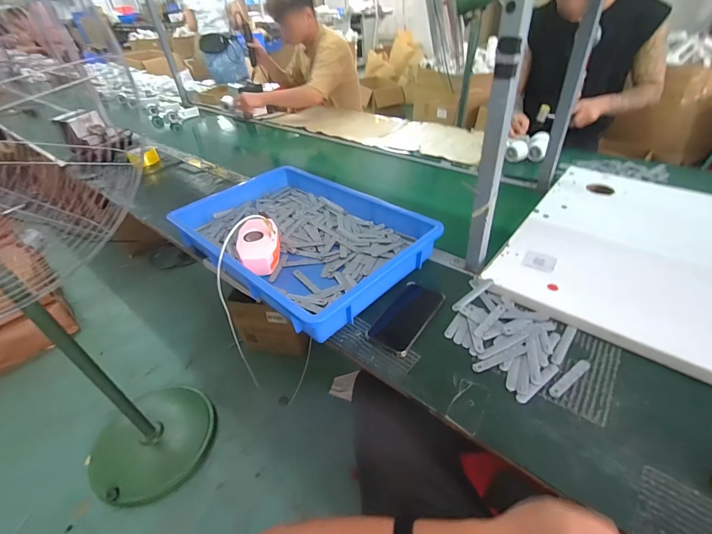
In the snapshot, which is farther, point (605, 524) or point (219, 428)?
point (219, 428)

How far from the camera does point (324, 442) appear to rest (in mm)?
1196

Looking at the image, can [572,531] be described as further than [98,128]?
No

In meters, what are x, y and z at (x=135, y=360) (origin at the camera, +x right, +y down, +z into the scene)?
(-0.962, 0.407, 1.541)

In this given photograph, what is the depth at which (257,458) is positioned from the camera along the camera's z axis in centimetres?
117.7

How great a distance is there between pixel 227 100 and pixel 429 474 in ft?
5.151

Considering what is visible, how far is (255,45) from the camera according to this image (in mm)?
1708

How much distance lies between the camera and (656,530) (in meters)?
0.388

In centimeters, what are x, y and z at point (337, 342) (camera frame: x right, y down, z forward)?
(-3.2, 13.2, 61.9)

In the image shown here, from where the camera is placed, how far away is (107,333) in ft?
5.474

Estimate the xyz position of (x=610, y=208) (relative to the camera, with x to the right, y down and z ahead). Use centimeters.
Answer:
(63.3, -14.5, 88.1)

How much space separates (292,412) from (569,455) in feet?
3.274

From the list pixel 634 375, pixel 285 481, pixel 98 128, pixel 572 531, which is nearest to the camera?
pixel 572 531

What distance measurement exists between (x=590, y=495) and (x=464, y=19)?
182.9 centimetres

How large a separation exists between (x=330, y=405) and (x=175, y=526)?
560mm

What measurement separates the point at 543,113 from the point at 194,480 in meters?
1.598

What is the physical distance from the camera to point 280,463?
1155mm

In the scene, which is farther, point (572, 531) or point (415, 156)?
point (415, 156)

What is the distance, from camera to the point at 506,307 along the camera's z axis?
0.639 metres

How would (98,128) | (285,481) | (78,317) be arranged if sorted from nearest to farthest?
1. (285,481)
2. (98,128)
3. (78,317)

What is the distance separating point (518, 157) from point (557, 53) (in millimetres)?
395

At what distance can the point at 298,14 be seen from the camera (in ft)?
4.871

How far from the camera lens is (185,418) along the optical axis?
1281 millimetres
